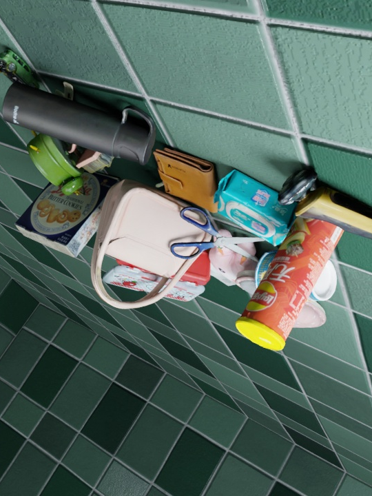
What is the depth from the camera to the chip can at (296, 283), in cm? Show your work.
Edge pixels: (321, 220), (255, 343)
True span parallel to the image plane ~ 19.4 cm
Apparent span = sqrt((321 - 255)**2 + (343 - 220)**2) = 140 px
Focal length ~ 630 px
Depth = focal length * true span / apparent span = 630 * 19.4 / 140 = 87.3 cm
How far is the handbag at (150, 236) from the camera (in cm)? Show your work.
Edge pixels: (131, 180), (131, 309)
True span parallel to the image plane ~ 23.6 cm
Apparent span = 309 - 180 = 129 px
Depth = focal length * true span / apparent span = 630 * 23.6 / 129 = 115.3 cm
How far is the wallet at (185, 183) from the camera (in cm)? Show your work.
Edge pixels: (153, 154), (217, 183)
True span parallel to the image plane ~ 11.8 cm
Apparent span = sqrt((217 - 153)**2 + (183 - 154)**2) = 70 px
Depth = focal length * true span / apparent span = 630 * 11.8 / 70 = 106.2 cm
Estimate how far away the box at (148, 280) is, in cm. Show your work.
Edge pixels: (103, 281), (209, 270)
True span parallel to the image plane ~ 21.5 cm
Apparent span = sqrt((209 - 103)**2 + (281 - 270)**2) = 107 px
Depth = focal length * true span / apparent span = 630 * 21.5 / 107 = 126.6 cm
